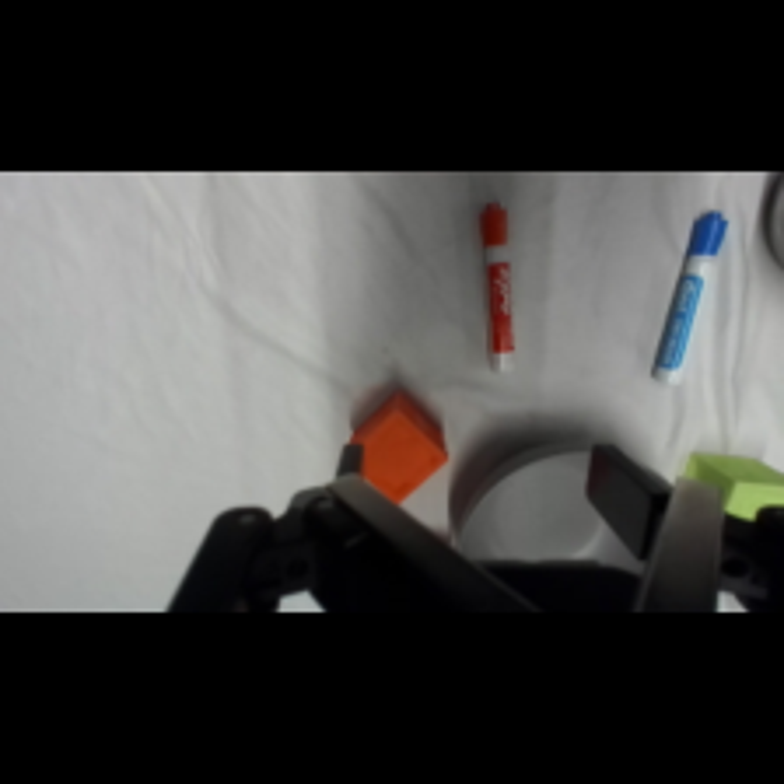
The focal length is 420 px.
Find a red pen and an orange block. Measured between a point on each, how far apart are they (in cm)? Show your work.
Red pen: pixel (495, 218), depth ≈ 30.6 cm
Orange block: pixel (400, 446), depth ≈ 31.4 cm
Difference in the image plane ≈ 17.9 cm
Depth difference = 31.4 − 30.6 = 0.8 cm
Total distance = √(difference in the image plane² + depth difference²) = √(17.9² + 0.8²) = 17.9 cm
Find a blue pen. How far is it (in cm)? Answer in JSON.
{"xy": [708, 232], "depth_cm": 30.7}
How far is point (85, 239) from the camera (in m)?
0.327
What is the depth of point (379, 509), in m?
0.097
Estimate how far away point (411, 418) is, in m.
0.316
